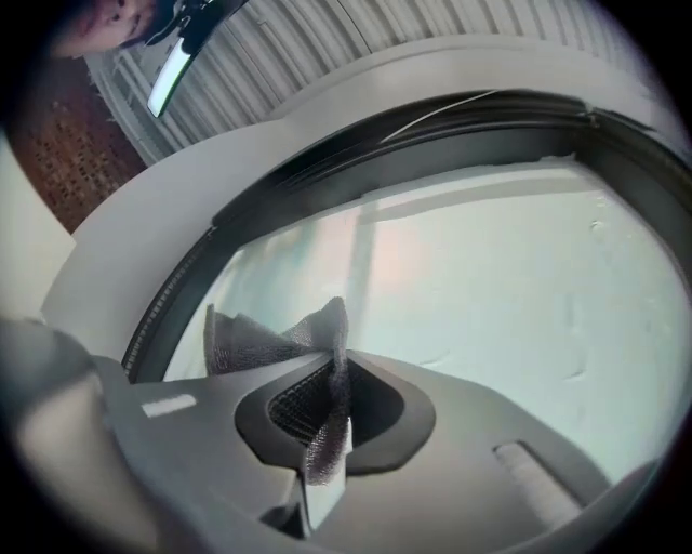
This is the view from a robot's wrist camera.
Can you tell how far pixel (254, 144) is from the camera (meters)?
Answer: roughly 0.59 m
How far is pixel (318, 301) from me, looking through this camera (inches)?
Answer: roughly 7 in
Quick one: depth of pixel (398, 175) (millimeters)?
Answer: roughly 235 mm
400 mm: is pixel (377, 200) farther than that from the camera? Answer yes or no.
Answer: no
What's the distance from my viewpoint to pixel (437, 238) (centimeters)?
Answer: roughly 15 cm
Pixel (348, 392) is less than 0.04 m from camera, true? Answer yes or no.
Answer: no
